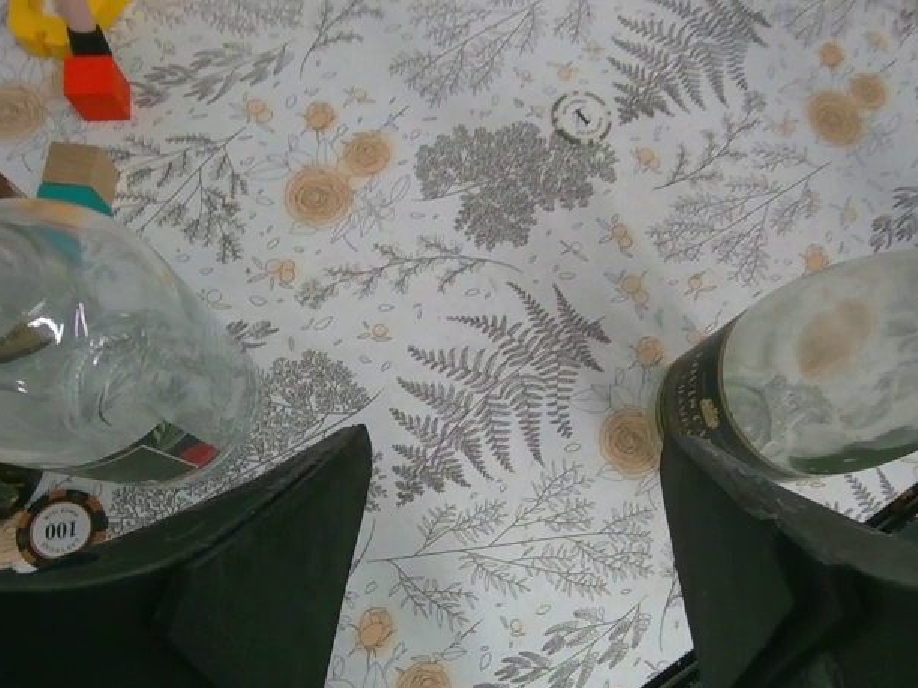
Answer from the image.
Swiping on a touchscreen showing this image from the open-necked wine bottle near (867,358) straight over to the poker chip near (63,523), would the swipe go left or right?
left
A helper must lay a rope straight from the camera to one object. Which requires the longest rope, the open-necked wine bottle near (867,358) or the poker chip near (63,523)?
the poker chip
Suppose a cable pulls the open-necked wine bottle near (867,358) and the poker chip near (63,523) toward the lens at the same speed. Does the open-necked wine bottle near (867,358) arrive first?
yes
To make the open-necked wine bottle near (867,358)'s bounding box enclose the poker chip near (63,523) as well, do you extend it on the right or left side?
left
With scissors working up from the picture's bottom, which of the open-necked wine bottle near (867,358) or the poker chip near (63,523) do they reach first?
the poker chip
